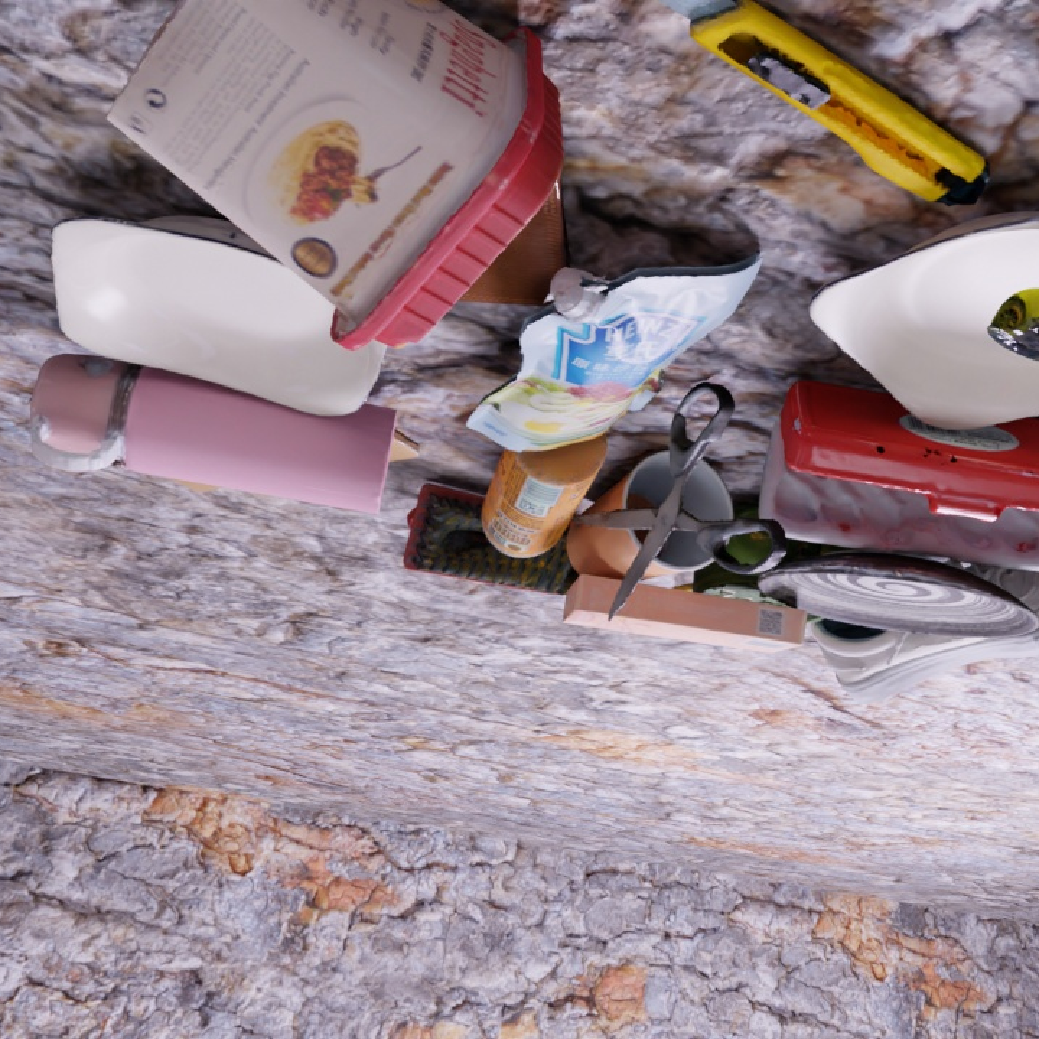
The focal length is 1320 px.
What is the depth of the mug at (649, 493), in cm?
88.7
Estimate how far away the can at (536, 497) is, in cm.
84.0
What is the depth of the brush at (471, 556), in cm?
96.0
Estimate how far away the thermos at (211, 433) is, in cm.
77.2
